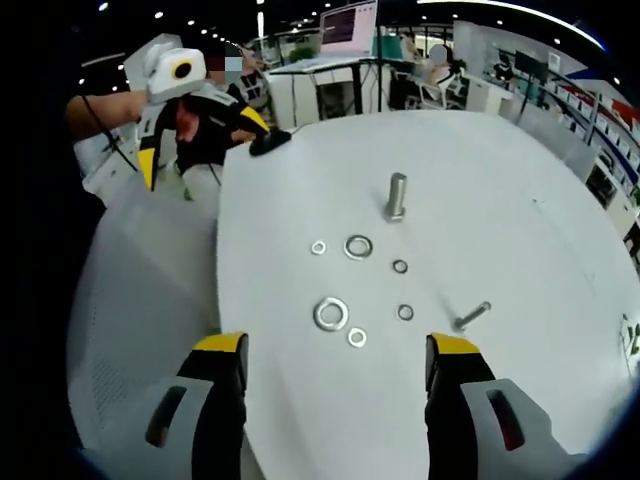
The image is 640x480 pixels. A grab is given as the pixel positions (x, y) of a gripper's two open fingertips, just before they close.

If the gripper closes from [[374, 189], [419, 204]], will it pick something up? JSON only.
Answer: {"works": true}

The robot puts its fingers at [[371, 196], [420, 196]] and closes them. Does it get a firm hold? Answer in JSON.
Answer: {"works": true}

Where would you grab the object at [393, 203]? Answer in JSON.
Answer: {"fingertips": [[380, 195], [412, 201]]}

